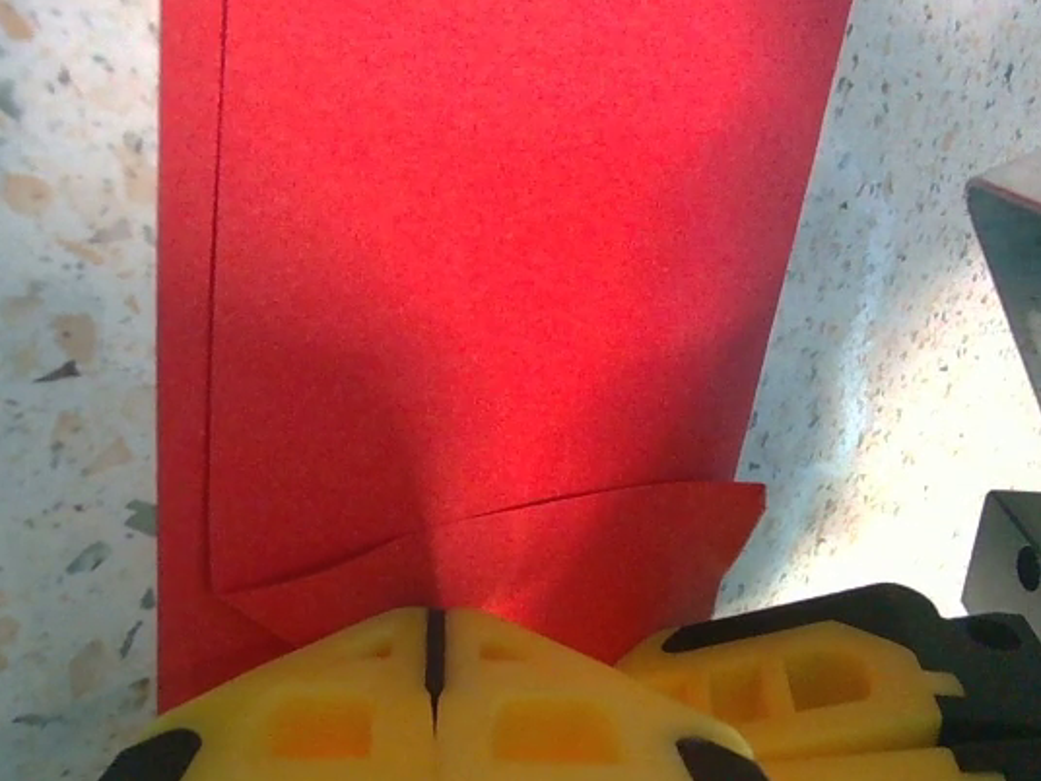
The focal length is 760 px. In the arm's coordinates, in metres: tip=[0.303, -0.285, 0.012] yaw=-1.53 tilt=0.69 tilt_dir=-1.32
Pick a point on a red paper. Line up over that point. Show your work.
Red paper: pixel (480, 203)
Where the gripper would land: (424, 639)
Error right in the image ≈ 0.007 m
Error up in the image ≈ 0.054 m
Image right, in the arm's axes = (cos(yaw), sin(yaw)) = (cos(-1.53), sin(-1.53)) = (0.041, -0.999)
Image up, in the arm's axes = (-sin(yaw), cos(yaw)) = (0.999, 0.041)
Move = error right × image right + error up × image up = 0.007 × (0.041, -0.999) + 0.054 × (0.999, 0.041) = (0.054, -0.005) m
New position = tip + move = (0.303, -0.285) + (0.054, -0.005) = (0.357, -0.290) m
Length of the move = √(0.054² + (-0.005)²) = 0.054 m
Already lined up (within 0.02 m)? 0.054 ≥ 0.02, so no
